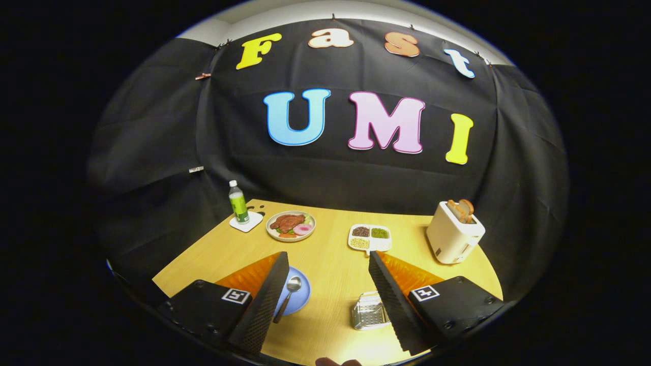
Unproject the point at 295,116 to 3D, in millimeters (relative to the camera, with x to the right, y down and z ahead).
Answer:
(-157, -393, 695)

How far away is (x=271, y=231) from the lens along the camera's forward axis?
2.029 feet

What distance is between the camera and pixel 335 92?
2.056ft

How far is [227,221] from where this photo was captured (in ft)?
2.21

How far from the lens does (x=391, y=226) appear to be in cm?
67.1

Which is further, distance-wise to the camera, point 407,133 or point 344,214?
point 344,214

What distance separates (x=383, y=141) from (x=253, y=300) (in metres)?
0.76

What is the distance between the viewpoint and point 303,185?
83.5 cm

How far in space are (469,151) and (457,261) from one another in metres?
0.65

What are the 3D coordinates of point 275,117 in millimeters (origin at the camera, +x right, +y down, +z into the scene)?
(-258, -401, 704)

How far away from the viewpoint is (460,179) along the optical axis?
0.70 metres

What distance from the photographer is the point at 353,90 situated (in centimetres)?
61.3

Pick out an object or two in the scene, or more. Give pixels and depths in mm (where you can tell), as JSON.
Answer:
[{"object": "table", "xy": [333, 275], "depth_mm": 416}, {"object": "green-labelled bottle", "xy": [237, 203], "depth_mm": 612}, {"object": "blue plate", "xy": [300, 298], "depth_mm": 324}, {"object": "white coaster", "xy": [246, 222], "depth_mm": 661}, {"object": "wire cutlery holder", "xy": [368, 310]}, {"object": "white toaster", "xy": [454, 232], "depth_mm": 373}]

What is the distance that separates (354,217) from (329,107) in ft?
1.94

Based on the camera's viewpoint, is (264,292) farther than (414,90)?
No

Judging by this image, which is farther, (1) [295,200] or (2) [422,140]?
(1) [295,200]

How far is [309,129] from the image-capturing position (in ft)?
2.34

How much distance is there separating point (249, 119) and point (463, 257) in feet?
3.72
